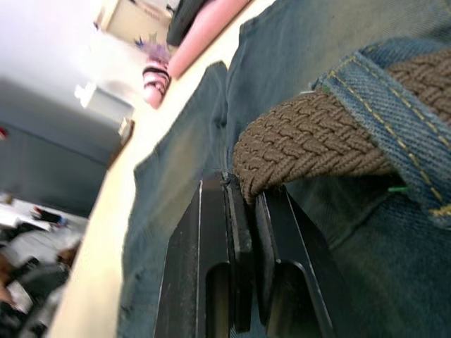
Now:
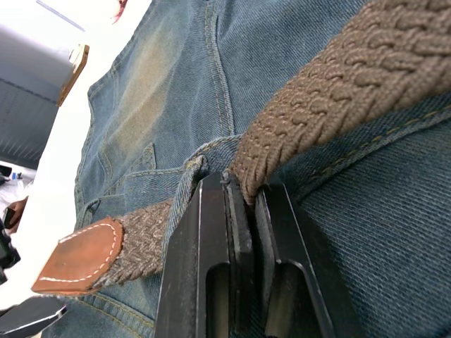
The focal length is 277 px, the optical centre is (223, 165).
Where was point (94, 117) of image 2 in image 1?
[138, 191]
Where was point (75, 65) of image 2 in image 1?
[122, 136]
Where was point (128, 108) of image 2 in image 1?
[166, 192]
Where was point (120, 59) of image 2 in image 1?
[160, 146]
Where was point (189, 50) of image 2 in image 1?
[210, 161]
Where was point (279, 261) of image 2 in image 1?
on the gripper
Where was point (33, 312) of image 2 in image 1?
out of view
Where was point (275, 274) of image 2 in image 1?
on the gripper
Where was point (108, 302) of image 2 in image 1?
out of view
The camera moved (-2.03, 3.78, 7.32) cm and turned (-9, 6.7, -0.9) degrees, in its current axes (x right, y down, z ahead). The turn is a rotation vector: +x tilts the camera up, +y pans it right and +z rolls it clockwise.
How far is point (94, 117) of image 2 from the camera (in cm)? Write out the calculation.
Same point in image 1: (138, 191)
Lens distortion: small
Without the rotation = (138, 191) rotated by (9, -6.7, 0.9) degrees = (101, 146)
Shift in y = 146 - 117 = 29 px
Pixels from centre = 146 - 165 = -19 px
Depth = (focal length · move down - pixels from centre · move ahead) / shift = (277 · 3.78 - (-19) · 7.32) / 29 = (1047.06 - (-139.08)) / 29 = 1186.14 / 29 = 40.9 cm
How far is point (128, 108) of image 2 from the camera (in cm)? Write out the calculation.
Same point in image 1: (166, 192)
Lens distortion: small
Without the rotation = (166, 192) rotated by (9, -6.7, 0.9) degrees = (131, 147)
Shift in y = 147 - 108 = 39 px
Pixels from centre = 147 - 165 = -18 px
Depth = (focal length · move down - pixels from centre · move ahead) / shift = (277 · 3.78 - (-18) · 7.32) / 39 = (1047.06 - (-131.76)) / 39 = 1178.82 / 39 = 30.2 cm
